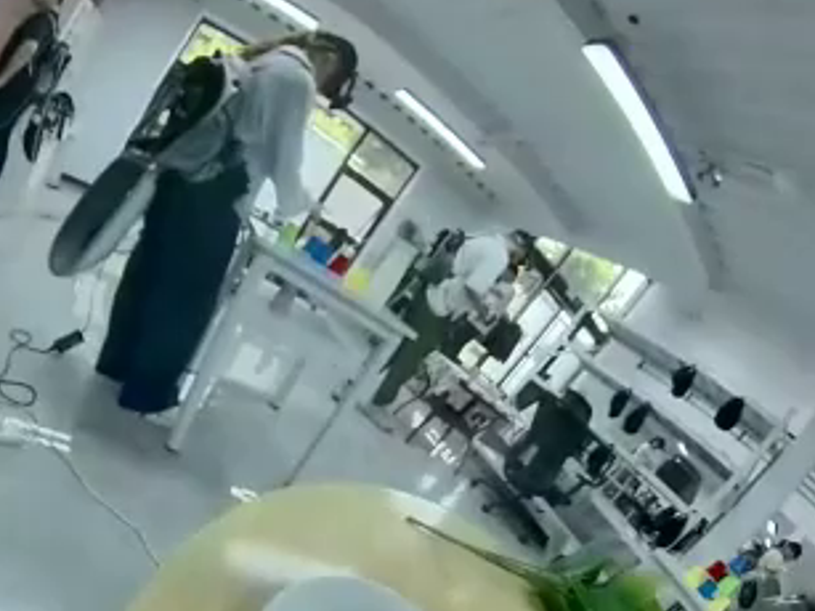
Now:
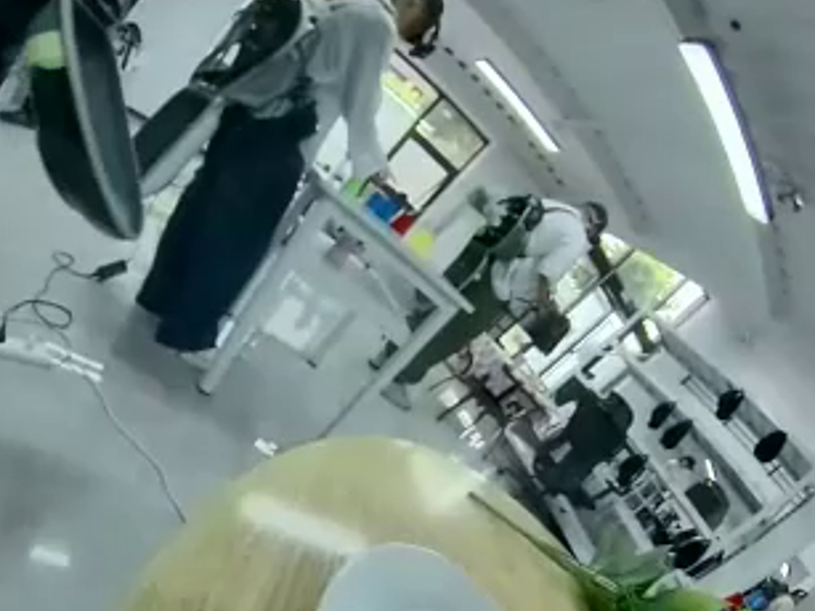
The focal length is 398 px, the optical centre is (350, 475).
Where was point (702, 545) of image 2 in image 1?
[681, 520]
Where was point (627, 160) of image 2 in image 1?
[551, 165]
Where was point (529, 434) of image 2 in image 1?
[497, 442]
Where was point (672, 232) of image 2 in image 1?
[605, 226]
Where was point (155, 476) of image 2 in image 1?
[135, 539]
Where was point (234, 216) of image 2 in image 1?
[180, 278]
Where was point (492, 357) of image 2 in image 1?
[448, 374]
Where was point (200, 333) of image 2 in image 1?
[161, 393]
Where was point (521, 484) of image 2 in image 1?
[496, 492]
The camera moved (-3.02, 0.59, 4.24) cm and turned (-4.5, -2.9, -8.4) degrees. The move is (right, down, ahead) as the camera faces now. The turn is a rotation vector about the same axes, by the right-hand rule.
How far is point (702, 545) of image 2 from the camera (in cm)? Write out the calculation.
In image 1: (681, 520)
Lens distortion: too large to triangulate
Depth ≈ 204.3 cm
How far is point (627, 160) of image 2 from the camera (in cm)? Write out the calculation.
In image 1: (551, 165)
Lens distortion: too large to triangulate
Depth ≈ 275.7 cm
